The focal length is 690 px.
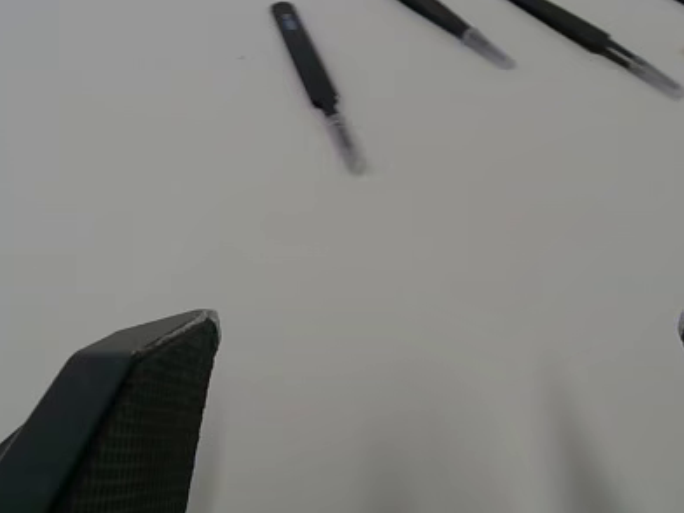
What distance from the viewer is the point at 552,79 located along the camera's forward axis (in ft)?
0.675

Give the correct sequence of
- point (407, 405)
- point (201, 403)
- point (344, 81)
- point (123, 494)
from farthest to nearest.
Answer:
point (344, 81)
point (407, 405)
point (201, 403)
point (123, 494)

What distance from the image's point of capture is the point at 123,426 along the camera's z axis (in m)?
0.070

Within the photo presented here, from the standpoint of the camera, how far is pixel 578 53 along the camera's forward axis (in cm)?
21.6

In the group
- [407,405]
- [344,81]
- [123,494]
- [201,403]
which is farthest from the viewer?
[344,81]

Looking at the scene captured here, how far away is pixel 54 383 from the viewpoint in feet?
0.235

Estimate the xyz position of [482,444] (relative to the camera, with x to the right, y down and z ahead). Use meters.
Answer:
(0.026, 0.034, 0.123)

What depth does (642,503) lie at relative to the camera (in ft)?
0.370

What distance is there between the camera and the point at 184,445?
0.089 metres

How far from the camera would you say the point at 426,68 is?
8.32 inches

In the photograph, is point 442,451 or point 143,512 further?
point 442,451

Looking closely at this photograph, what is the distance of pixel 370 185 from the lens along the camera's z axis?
173 millimetres

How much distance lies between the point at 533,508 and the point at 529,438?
13mm

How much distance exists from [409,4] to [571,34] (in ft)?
0.187

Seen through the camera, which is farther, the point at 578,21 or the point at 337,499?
the point at 578,21

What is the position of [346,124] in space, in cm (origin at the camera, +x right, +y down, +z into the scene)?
(0.1, -3.6, 19.1)

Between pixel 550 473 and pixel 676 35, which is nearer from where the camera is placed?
pixel 550 473

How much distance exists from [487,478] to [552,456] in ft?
0.042

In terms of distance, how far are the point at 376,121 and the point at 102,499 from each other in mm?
144

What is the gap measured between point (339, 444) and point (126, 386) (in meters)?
0.060

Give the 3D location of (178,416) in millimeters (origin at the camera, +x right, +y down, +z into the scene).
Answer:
(-20, 20, 86)

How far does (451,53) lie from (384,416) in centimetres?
13.3

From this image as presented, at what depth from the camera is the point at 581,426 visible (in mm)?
124
